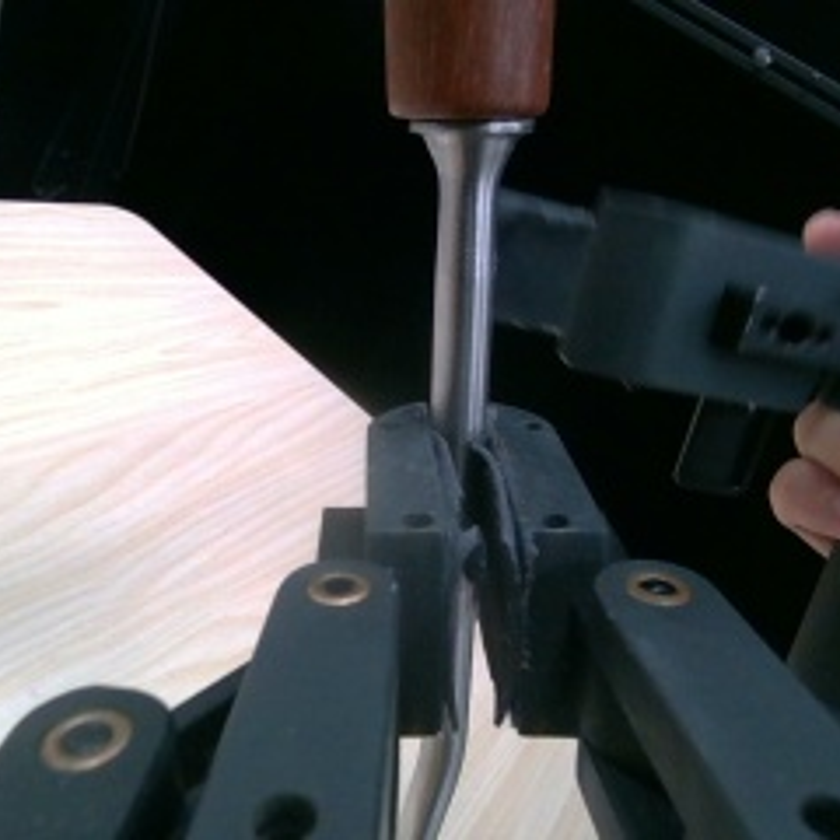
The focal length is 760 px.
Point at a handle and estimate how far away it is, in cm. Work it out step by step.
Location: (467, 43)
Edge pixels: (386, 61), (551, 61)
Span in the image = 551 - 386 = 165 px
Real span ≈ 1.9 cm
Depth = focal length * real span / span in the image = 760 * 1.9 / 165 = 8.8 cm
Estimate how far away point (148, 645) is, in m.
0.288
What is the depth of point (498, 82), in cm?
8.5
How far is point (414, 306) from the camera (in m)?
1.232
